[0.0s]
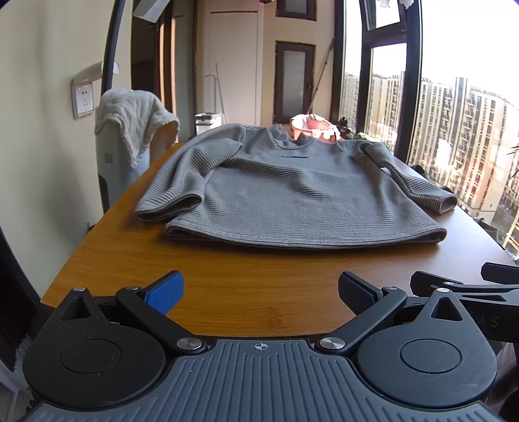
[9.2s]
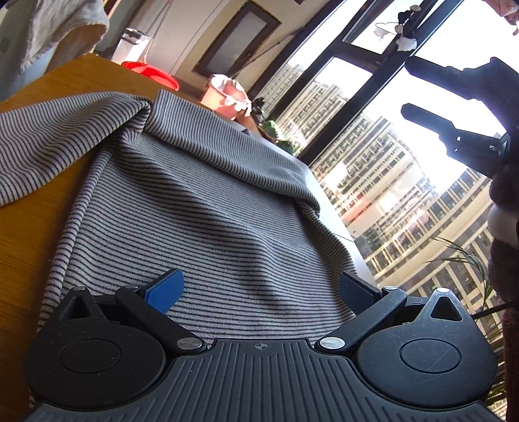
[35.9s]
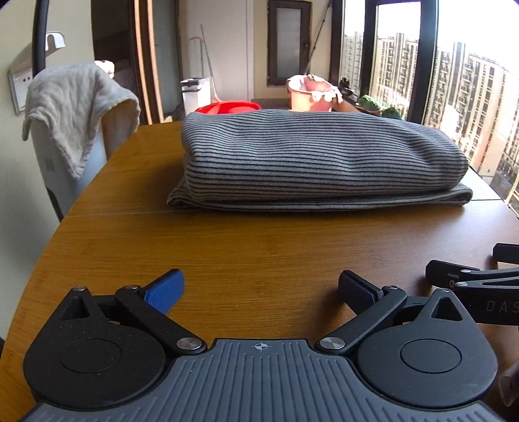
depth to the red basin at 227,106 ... 1256 mm
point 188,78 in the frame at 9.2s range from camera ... 2157 mm
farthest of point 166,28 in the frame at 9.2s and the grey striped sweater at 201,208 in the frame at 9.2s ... point 166,28 in the frame at 9.2s
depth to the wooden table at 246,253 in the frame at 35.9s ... 176 mm
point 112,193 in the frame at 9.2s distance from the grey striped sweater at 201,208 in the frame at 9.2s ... 73 mm
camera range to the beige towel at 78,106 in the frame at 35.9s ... 248 mm
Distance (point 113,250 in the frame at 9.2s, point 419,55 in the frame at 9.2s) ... 1746 mm
